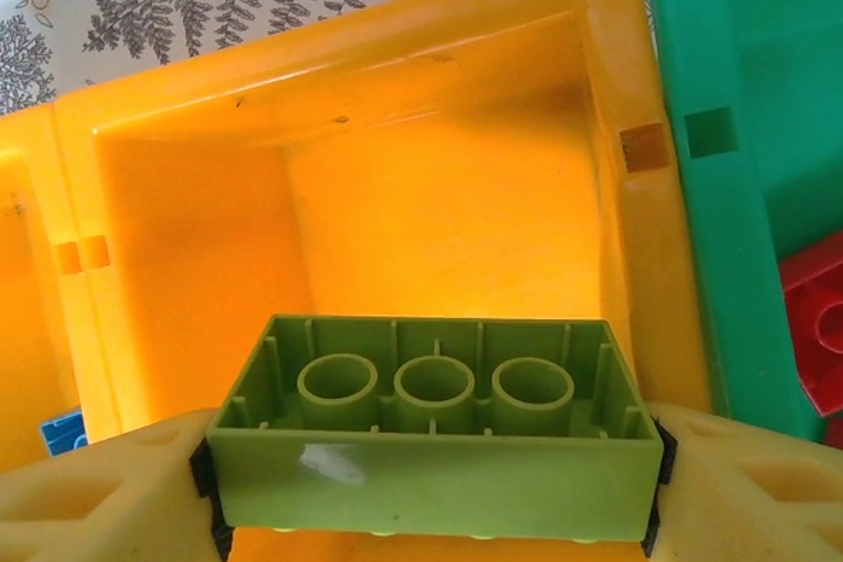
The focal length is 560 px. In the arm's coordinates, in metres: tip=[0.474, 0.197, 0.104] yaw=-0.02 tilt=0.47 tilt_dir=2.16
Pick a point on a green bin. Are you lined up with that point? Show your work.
Green bin: pixel (741, 179)
Spot straight below the gripper: (432, 432)
Gap right in the image ≈ 0.047 m
Gap up in the image ≈ 0.041 m
Image right, in the arm's axes = (cos(yaw), sin(yaw)) = (cos(-0.02), sin(-0.02)) = (1.000, -0.020)
Image up, in the arm's axes = (-sin(yaw), cos(yaw)) = (0.020, 1.000)
Move = gap right * image right + gap up * image up = 0.047 * (1.000, -0.020) + 0.041 * (0.020, 1.000) = (0.048, 0.040) m
New position = tip + move = (0.474, 0.197) + (0.048, 0.040) = (0.522, 0.237) m
Length of the move = sqrt(0.048^2 + 0.040^2) = 0.062 m
Lined up (within 0.02 m)? 0.062 >= 0.02, so no
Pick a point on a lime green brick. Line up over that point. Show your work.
Lime green brick: pixel (429, 426)
Spot straight below the gripper: (432, 432)
Gap right in the image ≈ 0.002 m
Gap up in the image ≈ 0.005 m
Image right, in the arm's axes = (cos(yaw), sin(yaw)) = (cos(-0.02), sin(-0.02)) = (1.000, -0.020)
Image up, in the arm's axes = (-sin(yaw), cos(yaw)) = (0.020, 1.000)
Move = gap right * image right + gap up * image up = 0.002 * (1.000, -0.020) + 0.005 * (0.020, 1.000) = (0.002, 0.005) m
New position = tip + move = (0.474, 0.197) + (0.002, 0.005) = (0.476, 0.202) m
Length of the move = sqrt(0.002^2 + 0.005^2) = 0.005 m
Lined up already (within 0.02 m)? 0.005 < 0.02, so yes
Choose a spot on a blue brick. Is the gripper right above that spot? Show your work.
Blue brick: pixel (61, 432)
Spot straight below the gripper: (432, 432)
Gap right in the image ≈ -0.157 m
Gap up in the image ≈ -0.044 m
Image right, in the arm's axes = (cos(yaw), sin(yaw)) = (cos(-0.02), sin(-0.02)) = (1.000, -0.020)
Image up, in the arm's axes = (-sin(yaw), cos(yaw)) = (0.020, 1.000)
Move = gap right * image right + gap up * image up = -0.157 * (1.000, -0.020) + (-0.044) * (0.020, 1.000) = (-0.158, -0.041) m
New position = tip + move = (0.474, 0.197) + (-0.158, -0.041) = (0.316, 0.156) m
Length of the move = sqrt((-0.158)^2 + (-0.041)^2) = 0.163 m
Lined up (within 0.02 m)? 0.163 >= 0.02, so no
